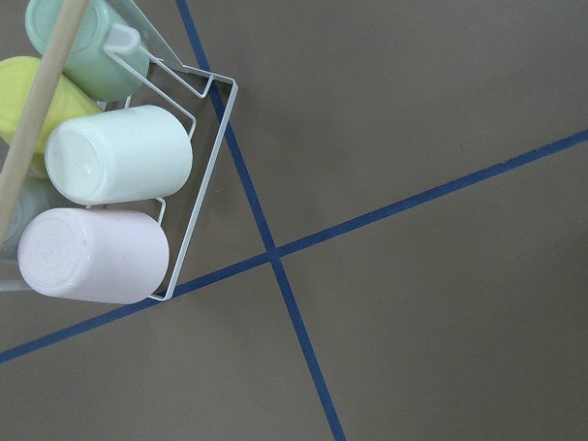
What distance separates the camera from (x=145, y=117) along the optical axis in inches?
13.16

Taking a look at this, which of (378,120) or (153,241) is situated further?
(378,120)

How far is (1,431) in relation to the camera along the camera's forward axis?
0.448 metres

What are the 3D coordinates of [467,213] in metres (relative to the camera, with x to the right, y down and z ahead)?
(0.162, -0.006, 0.420)

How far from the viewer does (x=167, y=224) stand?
44.8 centimetres

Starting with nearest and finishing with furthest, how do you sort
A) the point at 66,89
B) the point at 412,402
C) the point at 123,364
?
the point at 66,89, the point at 412,402, the point at 123,364

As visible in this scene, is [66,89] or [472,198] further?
[472,198]

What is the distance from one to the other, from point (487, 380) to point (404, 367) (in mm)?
75

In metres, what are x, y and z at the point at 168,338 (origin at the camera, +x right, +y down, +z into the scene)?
(-0.122, 0.115, 0.439)

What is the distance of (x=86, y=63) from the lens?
0.320 metres

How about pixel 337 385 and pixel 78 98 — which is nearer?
pixel 78 98

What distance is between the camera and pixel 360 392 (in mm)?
416

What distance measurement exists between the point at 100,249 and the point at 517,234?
1.160 ft

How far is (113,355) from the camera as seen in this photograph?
44.3 cm

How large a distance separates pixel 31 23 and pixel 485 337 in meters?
0.439

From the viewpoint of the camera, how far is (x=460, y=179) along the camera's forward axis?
424 millimetres

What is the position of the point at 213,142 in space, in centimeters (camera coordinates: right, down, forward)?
(-8.0, -7.7, 45.1)

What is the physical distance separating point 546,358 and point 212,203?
1.122 ft

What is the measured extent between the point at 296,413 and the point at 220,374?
0.081m

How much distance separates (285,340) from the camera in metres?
0.427

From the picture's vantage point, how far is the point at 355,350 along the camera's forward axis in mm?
419

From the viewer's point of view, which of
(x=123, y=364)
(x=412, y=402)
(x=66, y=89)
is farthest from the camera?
(x=123, y=364)

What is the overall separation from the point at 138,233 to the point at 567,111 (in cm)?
39.6
